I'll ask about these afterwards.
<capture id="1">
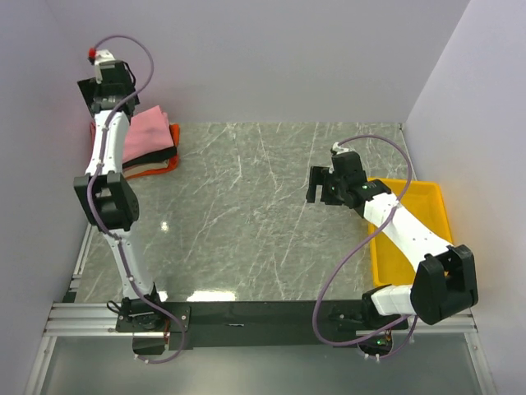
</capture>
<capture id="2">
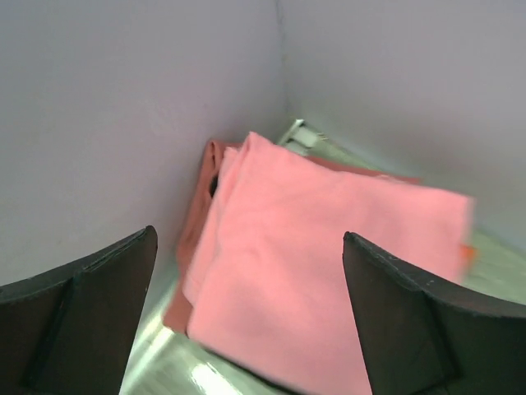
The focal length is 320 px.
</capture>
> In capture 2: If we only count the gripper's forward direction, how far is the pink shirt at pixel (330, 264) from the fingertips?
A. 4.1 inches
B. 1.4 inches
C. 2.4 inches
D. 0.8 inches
C
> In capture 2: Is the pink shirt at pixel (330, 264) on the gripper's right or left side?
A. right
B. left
A
